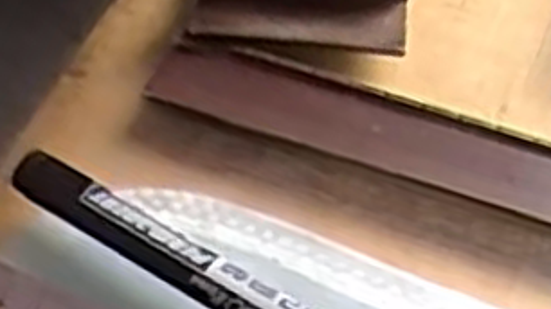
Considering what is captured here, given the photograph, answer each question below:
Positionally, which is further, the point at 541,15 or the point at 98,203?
the point at 541,15

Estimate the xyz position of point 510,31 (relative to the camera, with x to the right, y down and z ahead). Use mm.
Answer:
(78, -41, 394)

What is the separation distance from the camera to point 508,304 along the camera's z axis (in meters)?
0.336

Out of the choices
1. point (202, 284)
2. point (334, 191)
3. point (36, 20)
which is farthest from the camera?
point (36, 20)

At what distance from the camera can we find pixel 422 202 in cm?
35.0

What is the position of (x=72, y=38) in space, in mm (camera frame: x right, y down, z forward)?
(-66, -38, 390)

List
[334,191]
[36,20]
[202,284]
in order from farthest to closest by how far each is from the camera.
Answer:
[36,20], [334,191], [202,284]

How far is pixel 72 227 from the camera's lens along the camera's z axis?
0.350m

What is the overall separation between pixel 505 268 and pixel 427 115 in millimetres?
53

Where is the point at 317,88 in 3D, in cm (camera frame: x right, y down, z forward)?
(1.3, -2.0, 37.0)

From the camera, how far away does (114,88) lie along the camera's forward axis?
0.387 meters

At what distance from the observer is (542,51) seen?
387 millimetres

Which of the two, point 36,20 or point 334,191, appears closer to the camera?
point 334,191

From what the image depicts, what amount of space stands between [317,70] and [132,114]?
60 millimetres

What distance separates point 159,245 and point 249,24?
3.57 inches

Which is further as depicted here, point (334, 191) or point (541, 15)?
point (541, 15)

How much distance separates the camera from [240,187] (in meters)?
0.357

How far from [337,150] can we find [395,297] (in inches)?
1.91

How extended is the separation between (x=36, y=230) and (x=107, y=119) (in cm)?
4.5

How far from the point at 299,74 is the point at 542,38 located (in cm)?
8.3

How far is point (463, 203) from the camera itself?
34.7 centimetres

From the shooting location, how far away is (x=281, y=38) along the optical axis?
1.242ft

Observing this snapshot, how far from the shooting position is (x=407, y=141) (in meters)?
0.357
